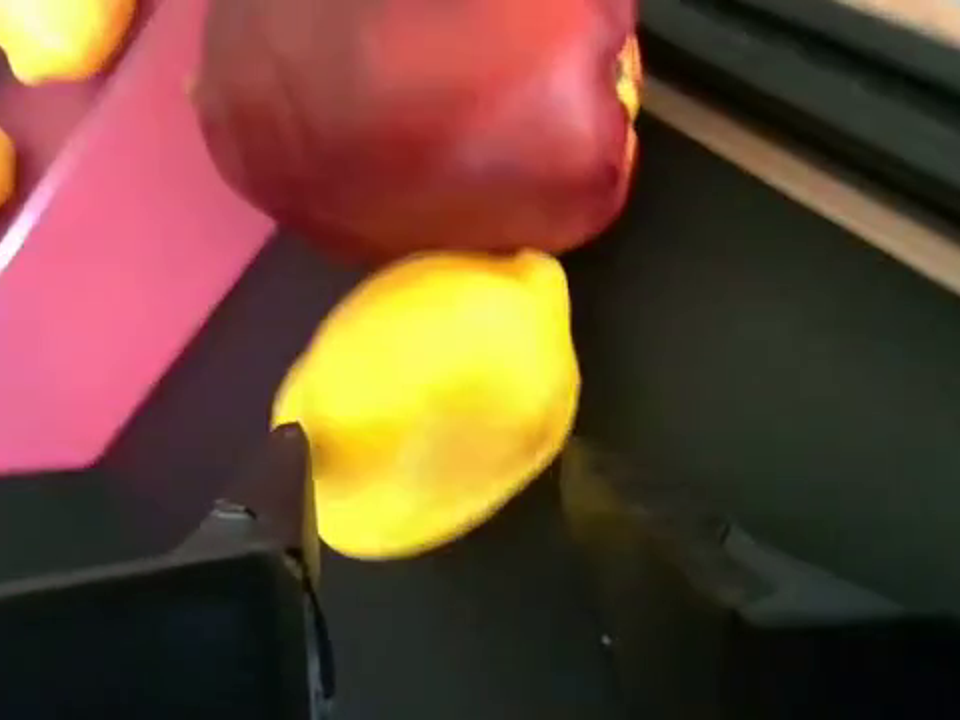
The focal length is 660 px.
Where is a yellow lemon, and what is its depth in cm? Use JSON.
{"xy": [431, 387], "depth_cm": 10.8}
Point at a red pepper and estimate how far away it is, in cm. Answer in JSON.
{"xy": [417, 121], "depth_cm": 10.1}
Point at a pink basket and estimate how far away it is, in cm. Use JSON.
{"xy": [5, 329], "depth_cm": 17.2}
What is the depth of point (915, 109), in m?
0.101
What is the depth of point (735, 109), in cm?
12.8
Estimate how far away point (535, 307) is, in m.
0.109
